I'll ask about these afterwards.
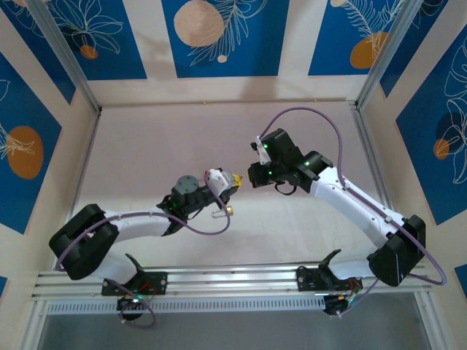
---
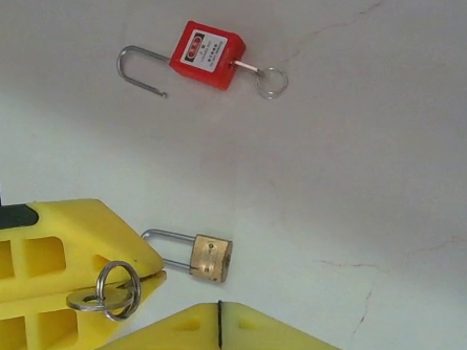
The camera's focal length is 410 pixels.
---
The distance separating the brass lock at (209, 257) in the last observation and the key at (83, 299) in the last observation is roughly 7 inches.
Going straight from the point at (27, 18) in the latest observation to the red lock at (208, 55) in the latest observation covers 8 inches.
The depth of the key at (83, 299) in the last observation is 4 inches.
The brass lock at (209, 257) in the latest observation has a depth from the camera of 11 inches.
